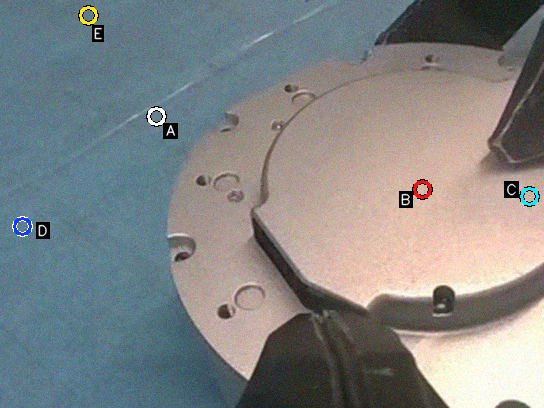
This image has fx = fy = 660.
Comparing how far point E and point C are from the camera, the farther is point E.
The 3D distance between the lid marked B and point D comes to 12.8 centimeters.
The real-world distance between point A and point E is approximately 9.1 centimeters.
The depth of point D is 19.4 centimeters.
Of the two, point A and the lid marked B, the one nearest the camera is the lid marked B.
